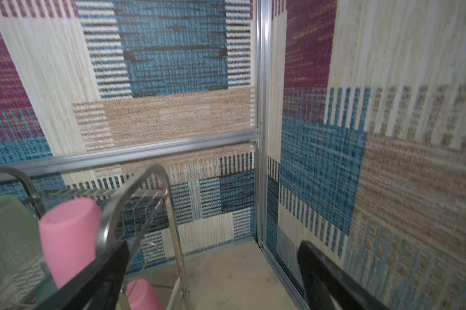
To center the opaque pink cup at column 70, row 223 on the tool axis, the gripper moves 16.7 centimetres left and 7.5 centimetres down.
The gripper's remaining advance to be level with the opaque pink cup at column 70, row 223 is 9.2 centimetres.
